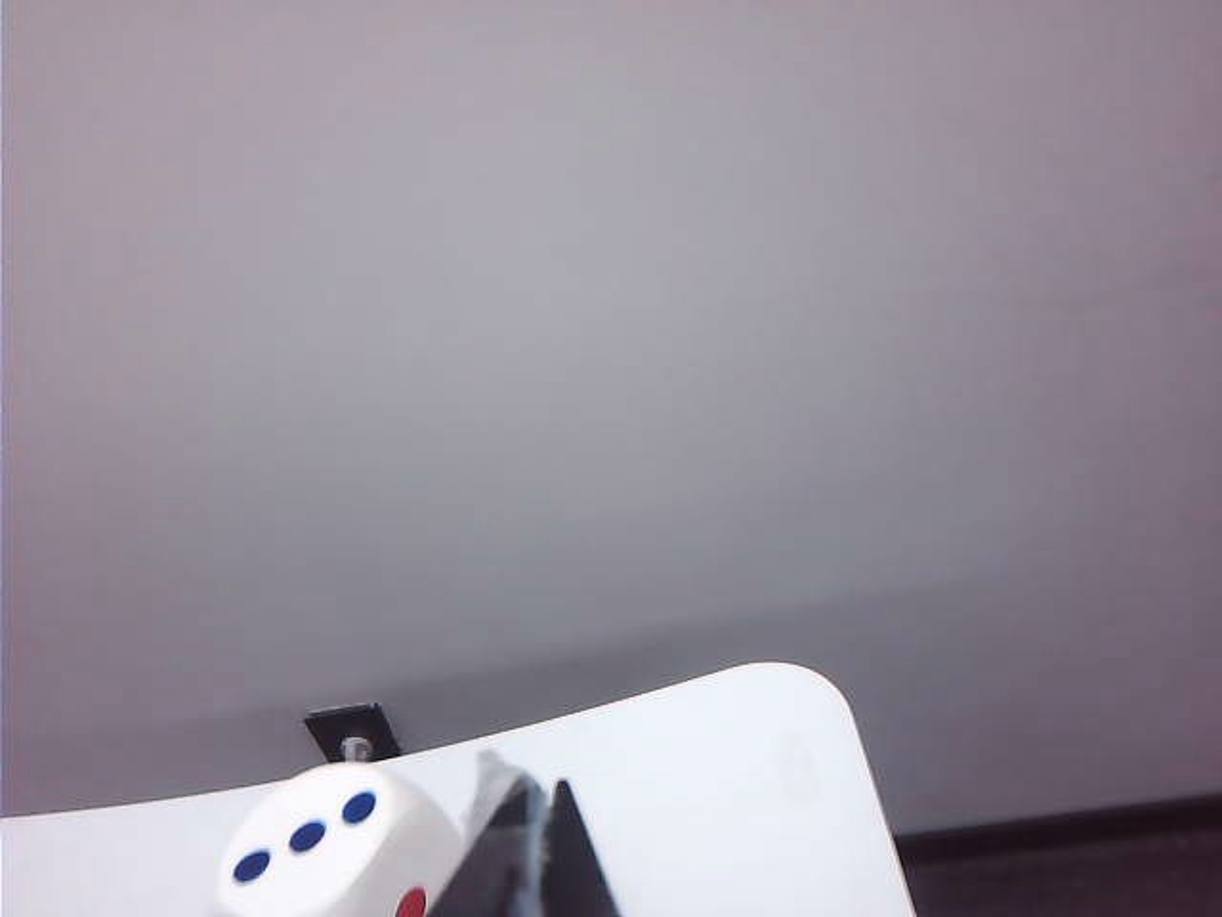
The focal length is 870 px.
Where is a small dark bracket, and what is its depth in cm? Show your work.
Pixel: (348, 730)
Edges: (313, 739), (391, 730)
Span in pixels = √((391 - 313)² + (739 - 730)²) = 79 px
Physical span ≈ 9.2 cm
Depth = focal length · physical span / span in pixels = 870 · 9.2 / 79 = 101.3 cm
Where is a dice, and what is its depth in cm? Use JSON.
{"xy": [346, 849], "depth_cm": 37.0}
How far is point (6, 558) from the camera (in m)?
0.875
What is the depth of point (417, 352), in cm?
75.5
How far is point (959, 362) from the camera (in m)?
0.758
